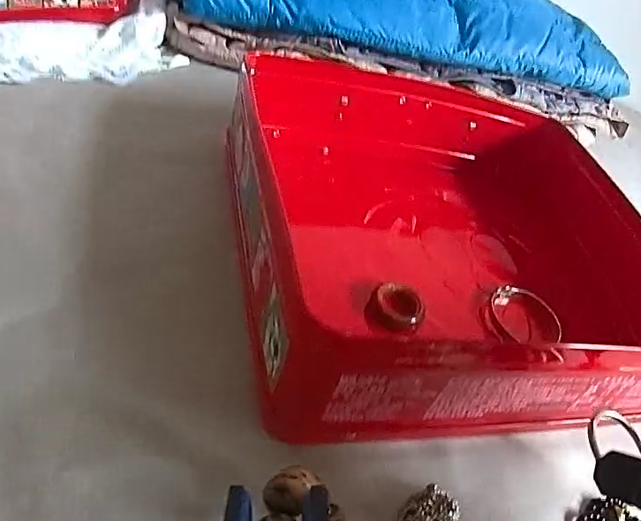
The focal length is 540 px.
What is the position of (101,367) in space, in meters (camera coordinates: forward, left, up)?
(0.211, 0.091, -0.043)

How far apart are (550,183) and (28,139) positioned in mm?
378

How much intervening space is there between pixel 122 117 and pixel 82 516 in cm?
28.1

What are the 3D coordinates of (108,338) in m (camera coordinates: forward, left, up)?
(0.223, 0.092, -0.032)

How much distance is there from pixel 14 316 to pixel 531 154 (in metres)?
0.378

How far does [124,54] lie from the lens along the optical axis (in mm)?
409

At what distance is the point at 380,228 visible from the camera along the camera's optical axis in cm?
33.4

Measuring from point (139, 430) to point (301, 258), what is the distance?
5.25 inches

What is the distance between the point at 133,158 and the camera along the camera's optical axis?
0.324 m

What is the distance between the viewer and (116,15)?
450 millimetres

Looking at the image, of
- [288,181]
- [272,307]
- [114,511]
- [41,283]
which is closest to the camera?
[114,511]

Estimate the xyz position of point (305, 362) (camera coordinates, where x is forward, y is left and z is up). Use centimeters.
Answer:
(17.9, 0.5, -3.4)

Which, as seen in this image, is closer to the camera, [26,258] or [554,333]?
[26,258]

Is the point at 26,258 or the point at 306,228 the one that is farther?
the point at 306,228

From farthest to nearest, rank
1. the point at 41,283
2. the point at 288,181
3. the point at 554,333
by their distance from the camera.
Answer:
1. the point at 288,181
2. the point at 554,333
3. the point at 41,283

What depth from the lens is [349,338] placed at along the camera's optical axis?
0.168m

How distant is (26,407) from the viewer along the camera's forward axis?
7.38 inches

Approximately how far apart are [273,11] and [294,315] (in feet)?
1.148

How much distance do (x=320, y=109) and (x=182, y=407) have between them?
233 mm

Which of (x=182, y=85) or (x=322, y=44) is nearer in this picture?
(x=182, y=85)

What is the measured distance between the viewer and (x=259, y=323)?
229 millimetres

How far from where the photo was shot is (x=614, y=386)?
23.0 centimetres

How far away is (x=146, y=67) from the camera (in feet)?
1.370
